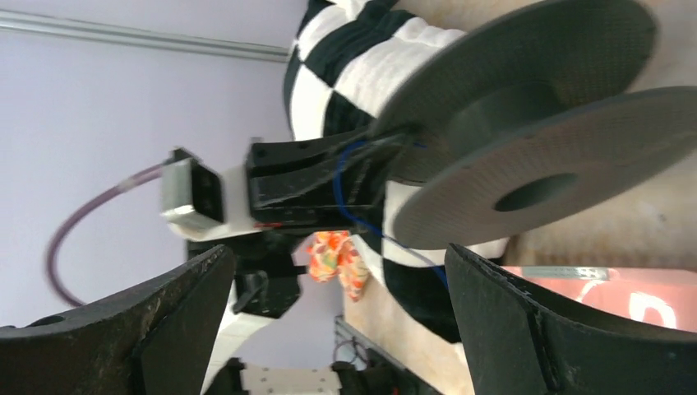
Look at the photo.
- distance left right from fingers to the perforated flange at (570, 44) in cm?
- Right by 13.2 cm
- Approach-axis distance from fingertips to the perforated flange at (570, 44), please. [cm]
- 11.9 cm
